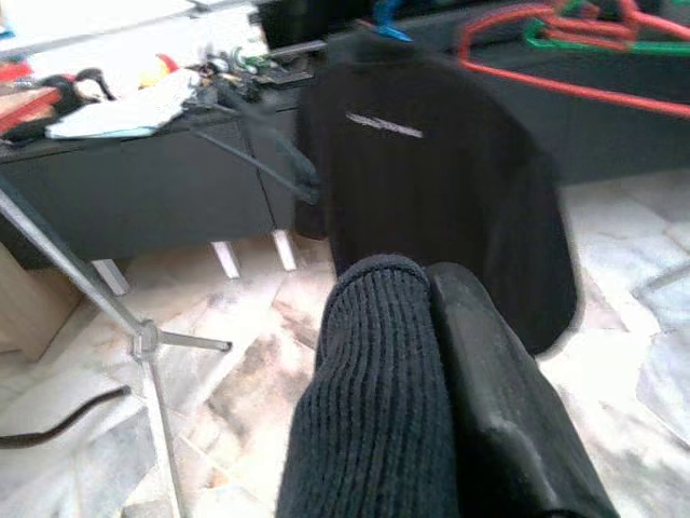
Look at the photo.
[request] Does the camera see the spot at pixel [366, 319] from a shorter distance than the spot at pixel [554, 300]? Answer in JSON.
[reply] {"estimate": true}
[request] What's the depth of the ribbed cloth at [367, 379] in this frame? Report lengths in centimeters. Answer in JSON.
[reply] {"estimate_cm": 6}
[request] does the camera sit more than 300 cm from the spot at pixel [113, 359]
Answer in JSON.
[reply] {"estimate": false}
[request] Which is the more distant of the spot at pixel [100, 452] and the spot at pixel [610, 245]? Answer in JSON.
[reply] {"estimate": "spot at pixel [610, 245]"}
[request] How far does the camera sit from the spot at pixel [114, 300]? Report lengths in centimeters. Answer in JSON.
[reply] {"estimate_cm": 76}
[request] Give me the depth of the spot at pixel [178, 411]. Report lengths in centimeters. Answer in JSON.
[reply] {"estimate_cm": 102}
